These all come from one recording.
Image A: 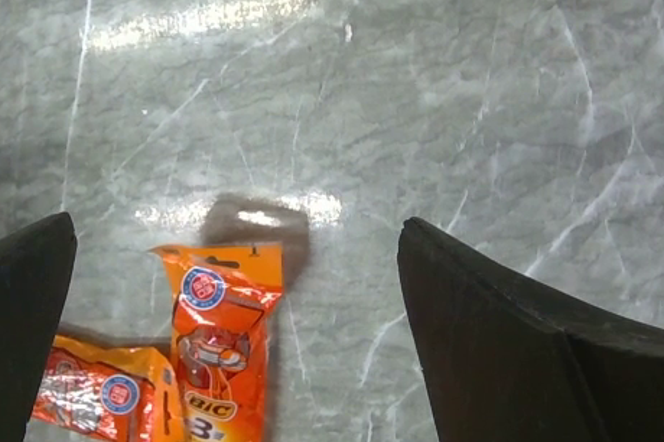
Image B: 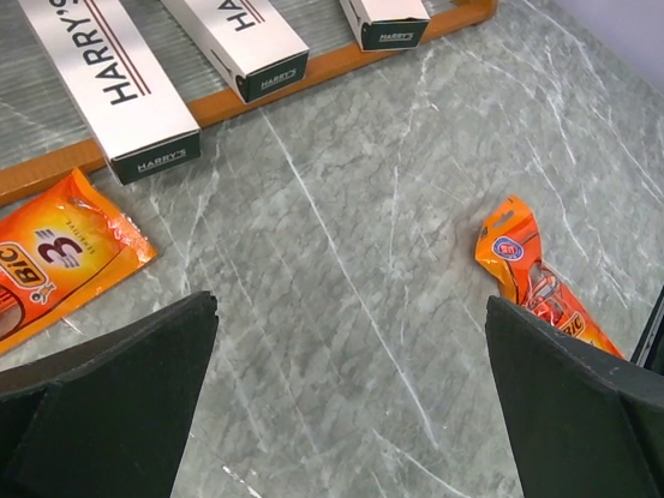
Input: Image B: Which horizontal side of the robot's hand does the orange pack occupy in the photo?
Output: left
